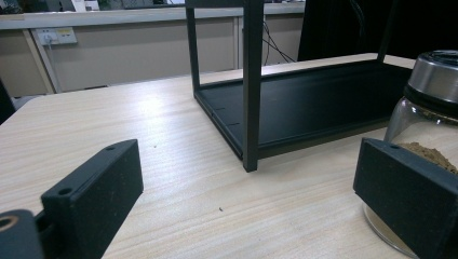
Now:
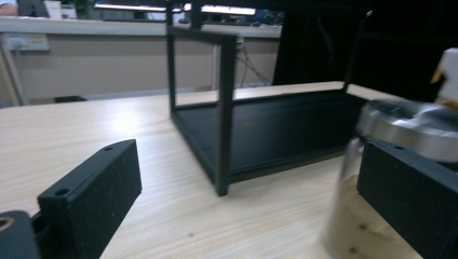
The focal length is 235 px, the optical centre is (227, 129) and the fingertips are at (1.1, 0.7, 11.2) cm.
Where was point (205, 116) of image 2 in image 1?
[230, 93]
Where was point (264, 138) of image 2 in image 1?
[291, 113]
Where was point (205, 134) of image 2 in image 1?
[231, 111]
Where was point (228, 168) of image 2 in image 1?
[256, 144]
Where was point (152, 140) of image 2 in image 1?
[177, 119]
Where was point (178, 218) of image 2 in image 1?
[207, 193]
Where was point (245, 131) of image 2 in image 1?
[273, 106]
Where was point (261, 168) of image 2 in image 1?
[291, 143]
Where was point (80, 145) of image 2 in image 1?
[109, 126]
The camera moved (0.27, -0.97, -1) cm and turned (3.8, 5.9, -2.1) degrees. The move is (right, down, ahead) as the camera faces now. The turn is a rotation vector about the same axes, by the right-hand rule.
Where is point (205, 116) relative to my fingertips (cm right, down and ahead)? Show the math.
Match in image 1: (230, 93)
Lens distortion: small
Without the rotation = (230, 93) rotated by (-3.8, -5.9, 2.1) degrees = (207, 108)
Disparity in y = 108 − 116 = -8 px, too small to triangulate
Estimated depth ≈ 32.6 cm
Right of the camera = (x − centre x) × depth / focal length = (205 − 227) × 32.6 / 235 = -3.1 cm
Down from the camera = (y − centre y) × depth / focal length = (116 − 129) × 32.6 / 235 = -1.8 cm
From the fingertips = (right, down, depth) − fingertips = (-3.1, -1.8, 32.6) − (1.1, 0.7, 11.2) = (-4.2, -2.5, 21.4) cm
Is that point where the fingertips would close? no
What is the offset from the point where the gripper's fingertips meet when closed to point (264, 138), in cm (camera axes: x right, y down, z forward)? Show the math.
Match in image 1: (291, 113)
Lens distortion: small
Without the rotation = (291, 113) rotated by (-3.8, -5.9, 2.1) degrees = (266, 131)
Disparity in y = 131 − 138 = -7 px, too small to triangulate
Estimated depth ≈ 27.2 cm
Right of the camera = (x − centre x) × depth / focal length = (264 − 227) × 27.2 / 235 = 4.3 cm
Down from the camera = (y − centre y) × depth / focal length = (138 − 129) × 27.2 / 235 = 1.0 cm
From the fingertips = (right, down, depth) − fingertips = (4.3, 1.0, 27.2) − (1.1, 0.7, 11.2) = (3.2, 0.3, 16.0) cm
Is that point where the fingertips would close? no
